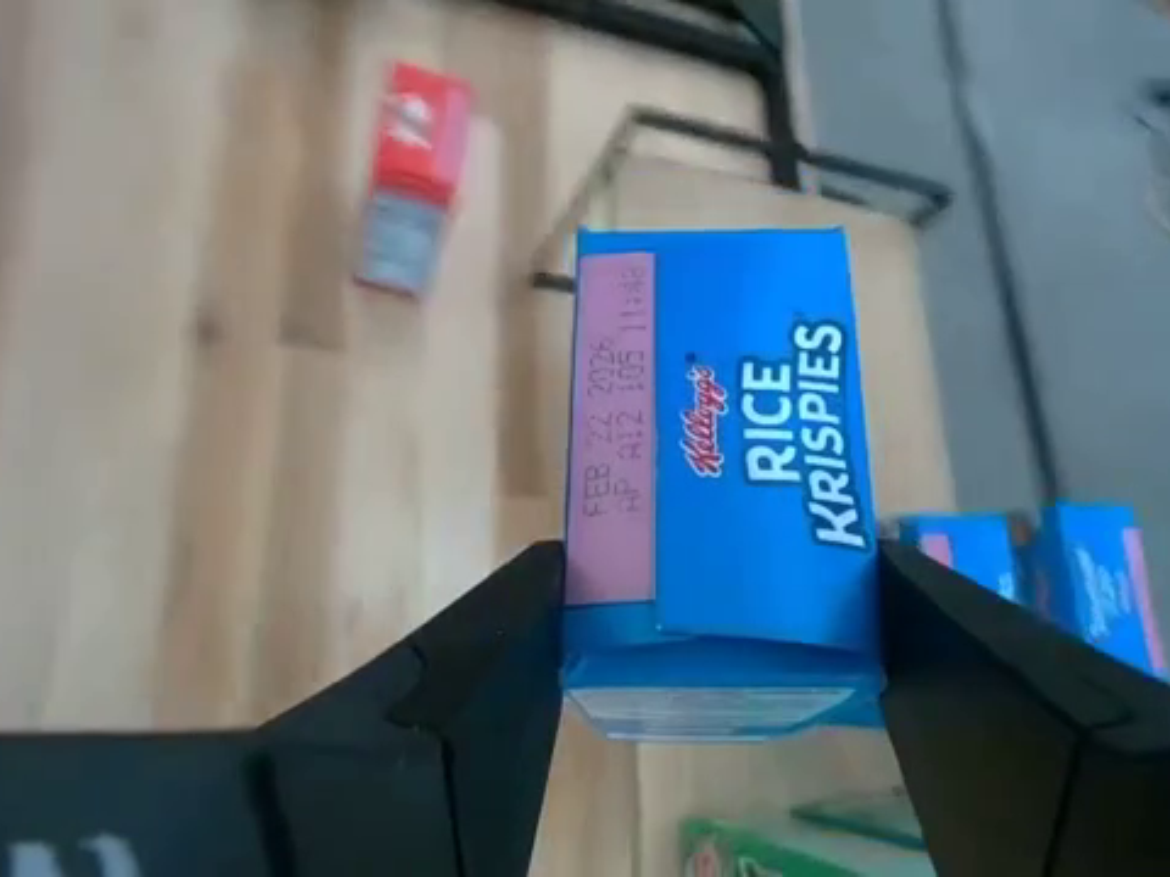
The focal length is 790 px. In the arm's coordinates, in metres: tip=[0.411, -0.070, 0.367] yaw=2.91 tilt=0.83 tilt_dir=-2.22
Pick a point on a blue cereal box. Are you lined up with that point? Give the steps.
Blue cereal box: at (1083, 556)
Going straight down, the gripper lands at: (712, 578)
Error right in the image ≈ 0.215 m
Error up in the image ≈ 0.046 m
Image right, in the arm's axes = (cos(yaw), sin(yaw)) = (cos(2.91), sin(2.91)) = (-0.973, 0.230)
Image up, in the arm's axes = (-sin(yaw), cos(yaw)) = (-0.230, -0.973)
Move = error right · image right + error up · image up = 0.215 · (-0.973, 0.230) + 0.046 · (-0.230, -0.973) = (-0.220, 0.005) m
Target = tip + move = (0.411, -0.070) + (-0.220, 0.005) = (0.191, -0.065) m
Distance to move = √((-0.220)² + 0.005²) = 0.220 m
Lined up (within 0.02 m)? 0.220 ≥ 0.02, so no
